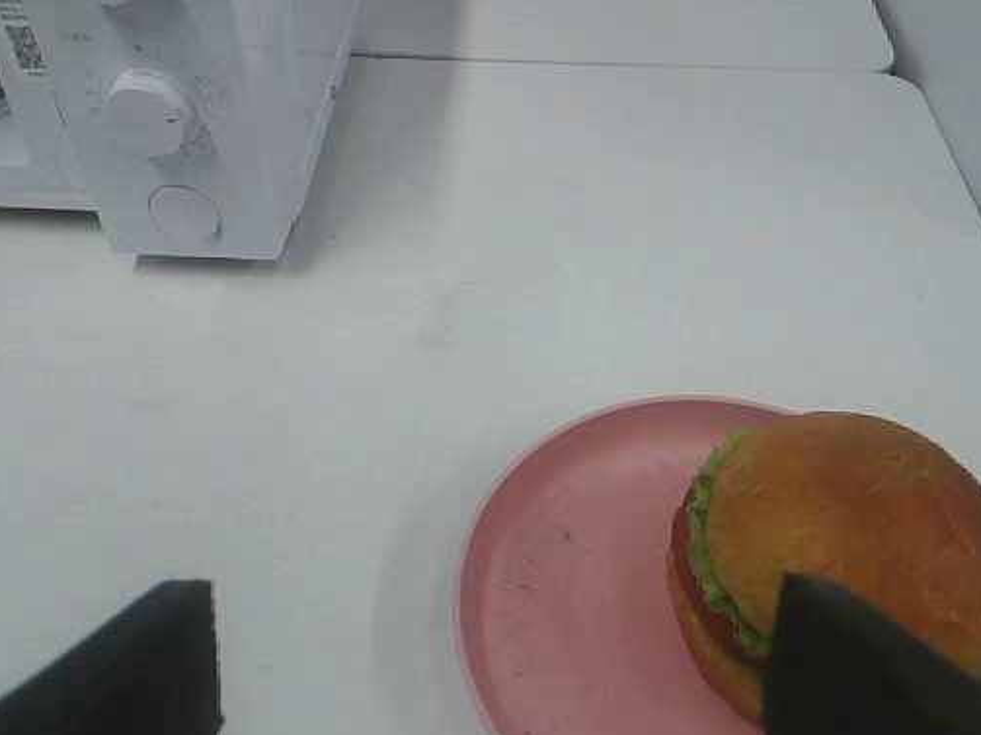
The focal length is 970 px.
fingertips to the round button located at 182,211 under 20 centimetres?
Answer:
No
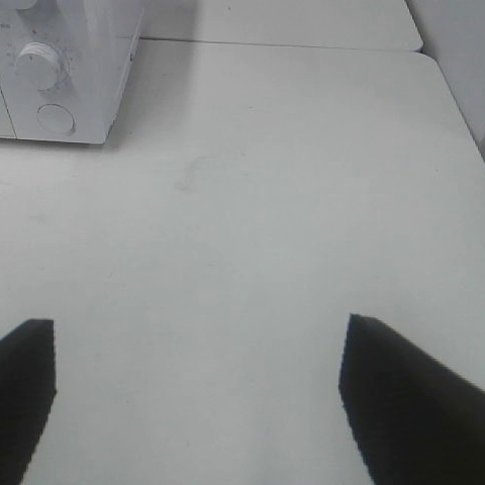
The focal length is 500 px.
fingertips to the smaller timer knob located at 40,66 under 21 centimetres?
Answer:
No
